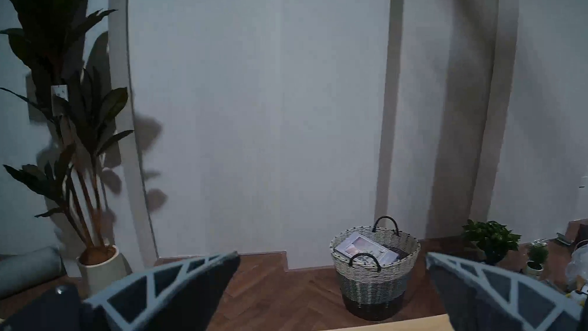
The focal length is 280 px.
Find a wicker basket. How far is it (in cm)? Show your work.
Position in the image: (375, 271)
Opposite edges: (339, 280), (417, 258)
Apparent span = √((417 − 339)² + (280 − 258)²) = 81 px
Real span ≈ 34.9 cm
Depth = focal length × real span ÷ apparent span = 280 × 34.9 ÷ 81 = 120.6 cm
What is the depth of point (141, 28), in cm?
128.2
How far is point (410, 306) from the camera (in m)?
1.329
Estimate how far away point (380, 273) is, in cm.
113.0
